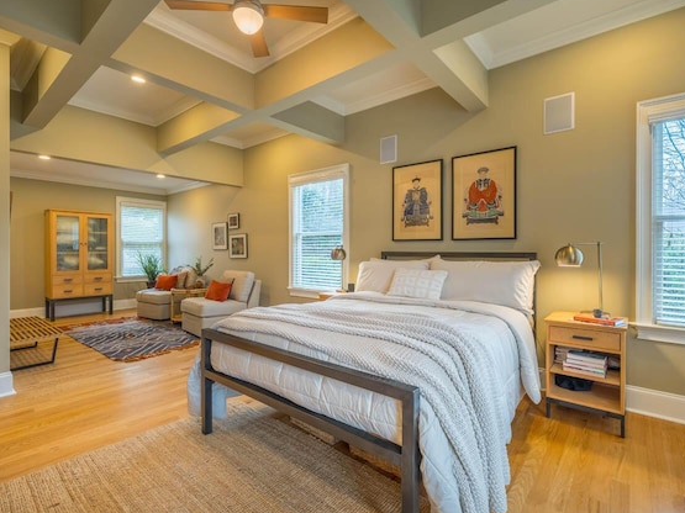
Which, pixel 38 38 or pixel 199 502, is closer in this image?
pixel 199 502

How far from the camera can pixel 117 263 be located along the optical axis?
7267 millimetres

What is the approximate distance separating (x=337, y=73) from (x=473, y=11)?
1022 millimetres

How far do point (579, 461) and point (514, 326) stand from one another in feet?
2.68

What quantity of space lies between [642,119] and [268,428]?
11.4ft

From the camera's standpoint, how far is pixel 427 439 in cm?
130

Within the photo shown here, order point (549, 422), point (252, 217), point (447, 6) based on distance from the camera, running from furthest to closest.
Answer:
point (252, 217)
point (549, 422)
point (447, 6)

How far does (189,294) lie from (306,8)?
15.8 feet

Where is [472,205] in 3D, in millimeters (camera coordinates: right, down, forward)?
(1242, -492, 3291)

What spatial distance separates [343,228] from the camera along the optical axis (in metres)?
4.33

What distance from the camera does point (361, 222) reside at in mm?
4164

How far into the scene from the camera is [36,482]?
1828 mm

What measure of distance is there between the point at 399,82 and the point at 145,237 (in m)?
6.60

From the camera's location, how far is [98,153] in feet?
13.4

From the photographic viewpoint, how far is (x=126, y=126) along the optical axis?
4316 mm

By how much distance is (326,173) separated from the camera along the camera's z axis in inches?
175

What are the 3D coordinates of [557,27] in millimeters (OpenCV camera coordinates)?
(1702, -1815, 2707)

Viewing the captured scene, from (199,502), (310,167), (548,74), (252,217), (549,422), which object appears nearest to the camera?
(199,502)

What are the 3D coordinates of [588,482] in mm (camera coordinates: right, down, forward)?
(1292, 1191, 1809)

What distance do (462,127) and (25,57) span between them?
4.03 metres

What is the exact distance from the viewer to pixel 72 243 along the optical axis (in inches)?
251

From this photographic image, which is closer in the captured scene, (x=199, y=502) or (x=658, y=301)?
(x=199, y=502)

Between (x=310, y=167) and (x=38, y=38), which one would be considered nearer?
(x=38, y=38)
